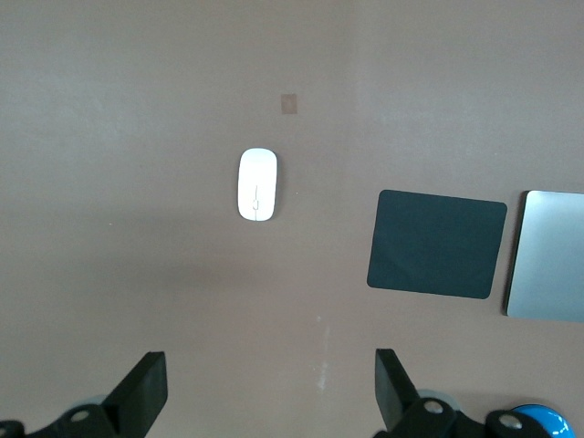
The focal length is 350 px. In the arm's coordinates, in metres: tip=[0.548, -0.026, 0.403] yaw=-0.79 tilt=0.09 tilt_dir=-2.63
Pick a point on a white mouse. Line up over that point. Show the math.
White mouse: pixel (258, 164)
Spot straight below the gripper: (294, 217)
Error right in the picture ≈ -0.053 m
Error up in the picture ≈ 0.085 m
Picture right, in the arm's axes = (cos(yaw), sin(yaw)) = (cos(-0.79), sin(-0.79)) = (0.704, -0.710)
Picture up, in the arm's axes = (-sin(yaw), cos(yaw)) = (0.710, 0.704)
Move = error right × picture right + error up × picture up = -0.053 × (0.704, -0.710) + 0.085 × (0.710, 0.704) = (0.023, 0.097) m
Target = tip + move = (0.548, -0.026) + (0.023, 0.097) = (0.571, 0.071) m
Distance to move = √(0.023² + 0.097²) = 0.100 m
Lined up before moving (within 0.02 m)? 0.100 ≥ 0.02, so no
